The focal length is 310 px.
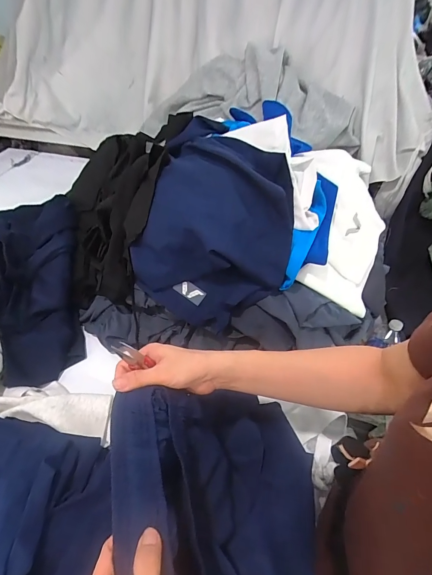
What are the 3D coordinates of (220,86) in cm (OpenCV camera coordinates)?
(0.9, -49.9, 81.5)

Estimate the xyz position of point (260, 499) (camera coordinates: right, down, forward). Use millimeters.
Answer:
(61, 294, 415)

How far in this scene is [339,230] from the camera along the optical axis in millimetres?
579

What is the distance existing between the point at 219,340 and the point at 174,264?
0.163 metres

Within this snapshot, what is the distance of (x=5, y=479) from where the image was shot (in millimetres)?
385

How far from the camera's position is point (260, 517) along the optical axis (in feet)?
1.307

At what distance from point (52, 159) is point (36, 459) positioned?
1.117 m

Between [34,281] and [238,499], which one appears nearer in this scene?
[238,499]

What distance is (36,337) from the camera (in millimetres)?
585

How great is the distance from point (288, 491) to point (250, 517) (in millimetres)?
66

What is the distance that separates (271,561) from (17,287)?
0.629m

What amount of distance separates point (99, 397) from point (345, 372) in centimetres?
40.6

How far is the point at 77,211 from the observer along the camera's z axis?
71.8cm

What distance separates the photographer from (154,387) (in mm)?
328

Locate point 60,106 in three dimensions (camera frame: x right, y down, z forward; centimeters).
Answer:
(-53.6, -62.0, 110.3)

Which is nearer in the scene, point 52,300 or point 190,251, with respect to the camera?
point 190,251

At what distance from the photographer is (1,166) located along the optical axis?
44.38 inches

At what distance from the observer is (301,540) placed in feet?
1.260

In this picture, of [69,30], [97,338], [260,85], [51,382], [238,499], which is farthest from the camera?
[69,30]

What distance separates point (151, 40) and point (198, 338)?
97.3 centimetres

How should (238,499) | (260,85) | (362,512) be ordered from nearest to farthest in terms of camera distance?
1. (362,512)
2. (238,499)
3. (260,85)

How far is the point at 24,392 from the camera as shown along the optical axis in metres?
0.515

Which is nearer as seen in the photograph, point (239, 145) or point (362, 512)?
point (362, 512)
